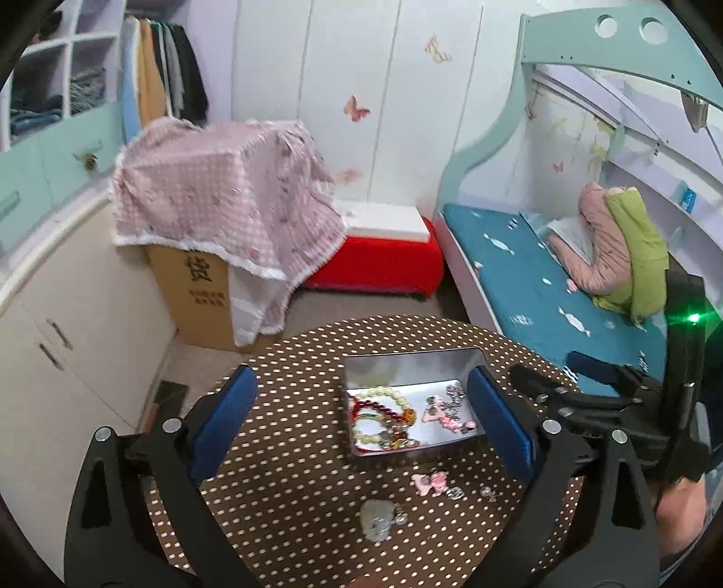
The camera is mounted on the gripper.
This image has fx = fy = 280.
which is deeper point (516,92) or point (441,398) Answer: point (516,92)
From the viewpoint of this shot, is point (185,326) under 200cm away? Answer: yes
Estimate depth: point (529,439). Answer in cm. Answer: 6.1cm
